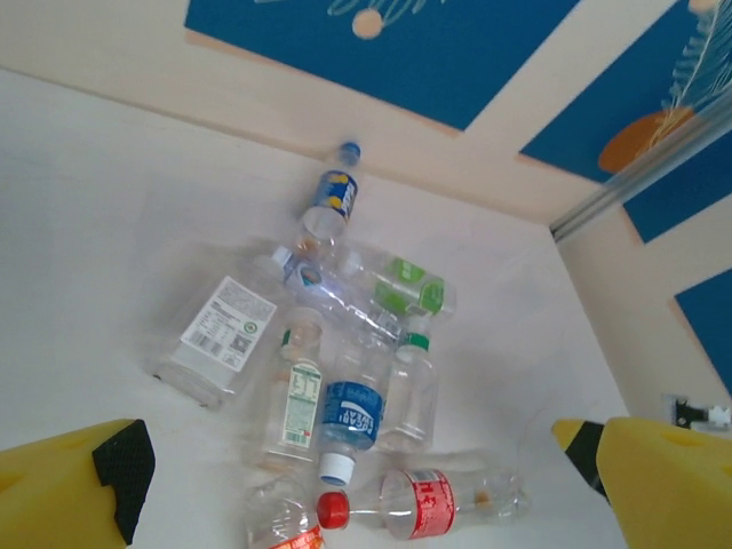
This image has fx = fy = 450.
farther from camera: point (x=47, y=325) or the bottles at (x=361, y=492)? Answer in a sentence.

Between point (x=47, y=325) and the bottles at (x=361, y=492), the greater distance from the camera belongs to the bottles at (x=361, y=492).

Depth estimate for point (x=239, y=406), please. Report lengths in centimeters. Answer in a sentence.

The depth of point (x=239, y=406) is 43.8 centimeters.

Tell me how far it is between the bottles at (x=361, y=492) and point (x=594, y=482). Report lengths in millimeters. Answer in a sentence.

The bottles at (x=361, y=492) and point (x=594, y=482) are 217 millimeters apart.

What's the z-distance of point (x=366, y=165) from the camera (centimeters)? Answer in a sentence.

The range from the camera to point (x=366, y=165) is 73.1 centimeters.

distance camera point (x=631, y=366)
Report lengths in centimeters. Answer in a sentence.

Along the camera's viewing axis, point (x=631, y=366) is 83.9 centimeters out.

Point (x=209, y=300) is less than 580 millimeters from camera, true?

Yes

